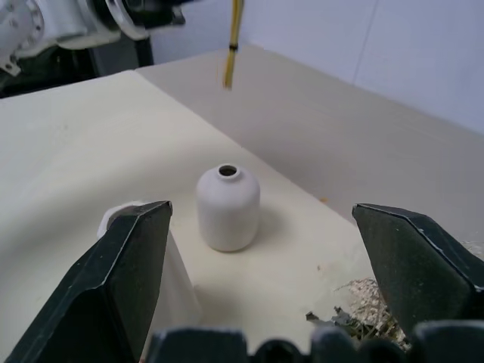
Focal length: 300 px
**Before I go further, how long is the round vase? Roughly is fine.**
around 10 centimetres

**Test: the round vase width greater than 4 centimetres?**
yep

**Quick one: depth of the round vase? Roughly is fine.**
around 31 centimetres

